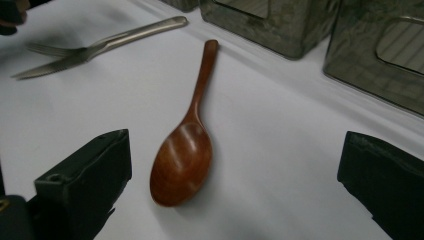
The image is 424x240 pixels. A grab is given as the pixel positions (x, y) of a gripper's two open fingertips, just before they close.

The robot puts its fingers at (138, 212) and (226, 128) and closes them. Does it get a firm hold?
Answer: Yes

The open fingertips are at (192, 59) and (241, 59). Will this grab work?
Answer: No

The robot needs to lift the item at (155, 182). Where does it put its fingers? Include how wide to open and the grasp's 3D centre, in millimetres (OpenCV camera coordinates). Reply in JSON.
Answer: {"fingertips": [[179, 104], [215, 107]], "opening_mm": 33, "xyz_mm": [-12, -13, 190]}

